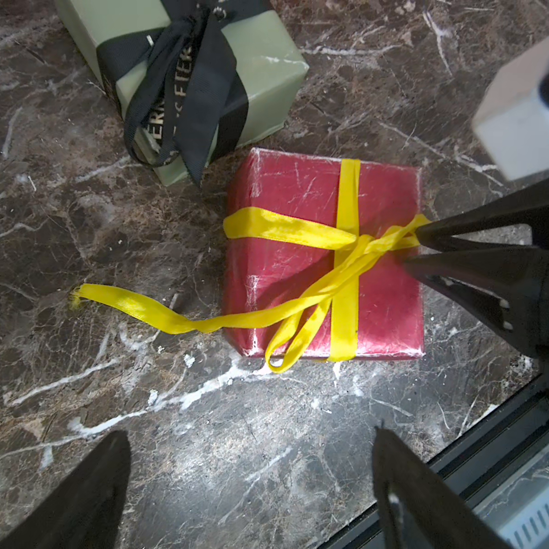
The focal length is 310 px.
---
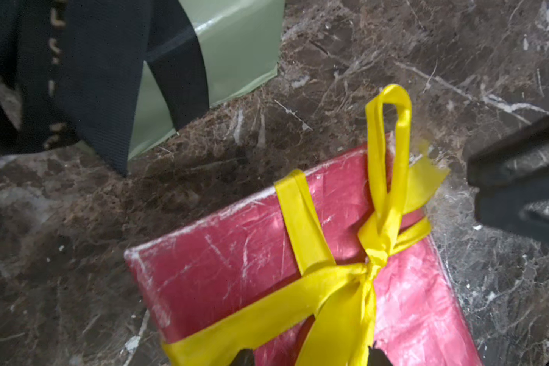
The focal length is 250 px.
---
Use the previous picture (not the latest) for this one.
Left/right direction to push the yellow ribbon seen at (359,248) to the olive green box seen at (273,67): left.
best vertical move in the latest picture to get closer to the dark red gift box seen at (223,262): up
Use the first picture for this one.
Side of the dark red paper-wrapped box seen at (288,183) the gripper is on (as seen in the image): left
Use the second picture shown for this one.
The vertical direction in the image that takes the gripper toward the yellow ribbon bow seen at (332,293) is up.
